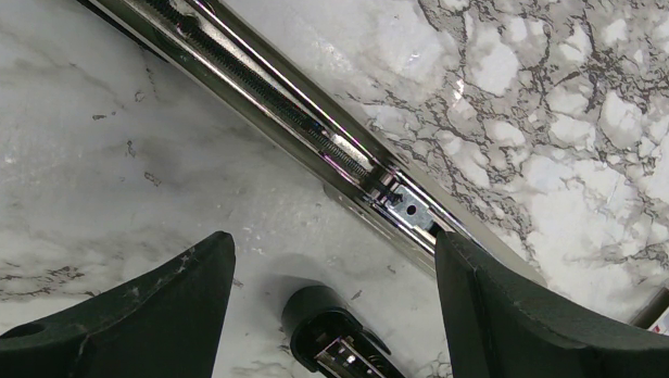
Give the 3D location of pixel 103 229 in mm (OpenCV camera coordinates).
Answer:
(-79, 14, 165)

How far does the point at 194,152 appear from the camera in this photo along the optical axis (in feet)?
0.546

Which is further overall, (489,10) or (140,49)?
(489,10)

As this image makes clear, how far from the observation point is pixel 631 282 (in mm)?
292

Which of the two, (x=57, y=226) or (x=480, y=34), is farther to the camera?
(x=480, y=34)

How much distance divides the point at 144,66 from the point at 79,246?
6.6 cm

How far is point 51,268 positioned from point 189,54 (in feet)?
0.290

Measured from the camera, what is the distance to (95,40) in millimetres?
144

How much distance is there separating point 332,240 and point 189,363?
9.8cm

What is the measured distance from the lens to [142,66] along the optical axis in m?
0.151

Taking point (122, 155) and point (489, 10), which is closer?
point (122, 155)

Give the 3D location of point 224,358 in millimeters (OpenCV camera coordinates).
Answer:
(-46, 72, 202)

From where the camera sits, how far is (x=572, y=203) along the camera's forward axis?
24.5cm

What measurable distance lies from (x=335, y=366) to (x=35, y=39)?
0.488 feet

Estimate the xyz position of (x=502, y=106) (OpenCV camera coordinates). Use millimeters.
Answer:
(75, -37, 206)

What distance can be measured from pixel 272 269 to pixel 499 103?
12.2cm

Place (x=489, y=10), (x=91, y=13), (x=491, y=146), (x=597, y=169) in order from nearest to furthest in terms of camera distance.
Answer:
(x=91, y=13)
(x=489, y=10)
(x=491, y=146)
(x=597, y=169)

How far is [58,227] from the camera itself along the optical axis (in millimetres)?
160

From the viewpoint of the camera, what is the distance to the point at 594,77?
218 millimetres

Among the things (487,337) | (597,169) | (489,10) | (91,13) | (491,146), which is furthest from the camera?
(597,169)

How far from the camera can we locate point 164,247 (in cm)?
17.5

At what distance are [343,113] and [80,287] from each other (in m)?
0.111

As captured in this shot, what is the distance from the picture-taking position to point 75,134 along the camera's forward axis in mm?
151
